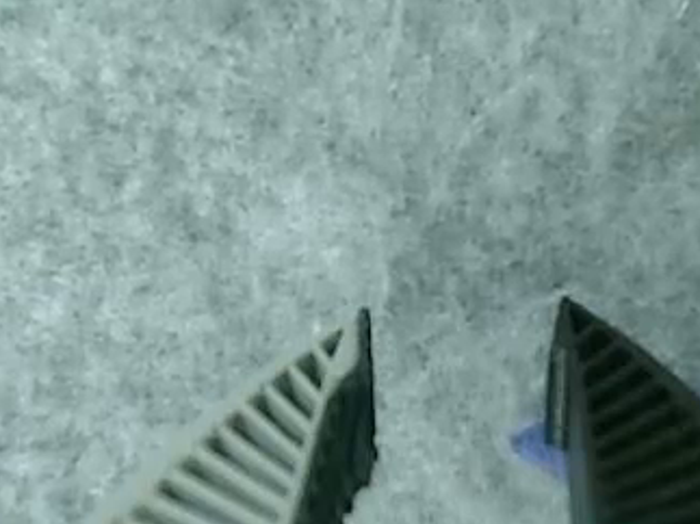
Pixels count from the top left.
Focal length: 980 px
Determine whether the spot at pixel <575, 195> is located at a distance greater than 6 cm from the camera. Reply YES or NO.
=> YES
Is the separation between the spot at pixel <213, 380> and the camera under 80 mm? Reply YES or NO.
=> NO
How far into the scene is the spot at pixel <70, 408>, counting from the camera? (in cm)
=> 14.9 cm
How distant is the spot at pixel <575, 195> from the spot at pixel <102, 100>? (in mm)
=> 68 mm
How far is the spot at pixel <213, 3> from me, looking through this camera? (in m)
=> 0.138 m
